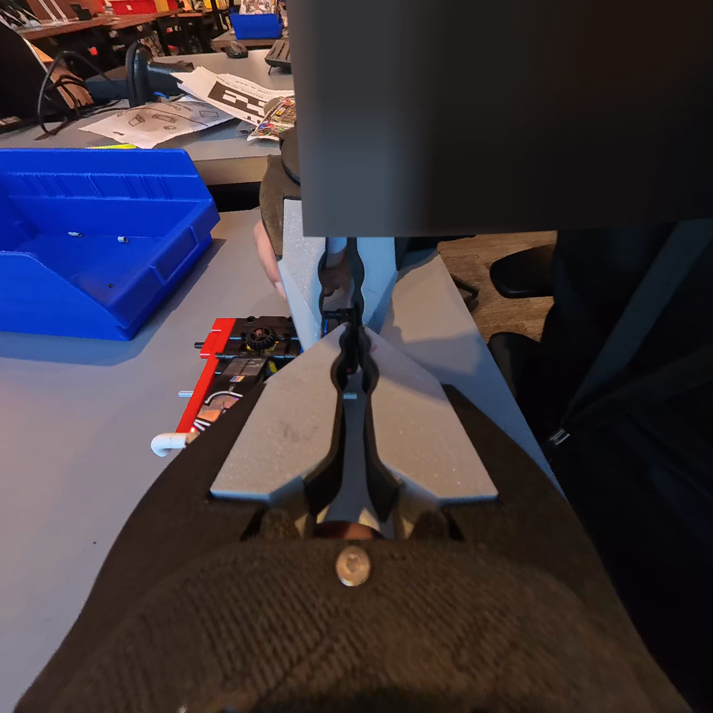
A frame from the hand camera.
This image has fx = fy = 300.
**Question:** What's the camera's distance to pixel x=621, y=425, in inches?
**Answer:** That's 7.9 in.

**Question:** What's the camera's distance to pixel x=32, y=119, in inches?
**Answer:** That's 21.3 in.

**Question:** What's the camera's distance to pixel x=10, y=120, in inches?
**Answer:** That's 20.0 in.

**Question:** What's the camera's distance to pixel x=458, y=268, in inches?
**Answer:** That's 58.4 in.

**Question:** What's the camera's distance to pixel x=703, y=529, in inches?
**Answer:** That's 6.6 in.

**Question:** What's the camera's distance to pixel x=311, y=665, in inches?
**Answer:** That's 1.6 in.

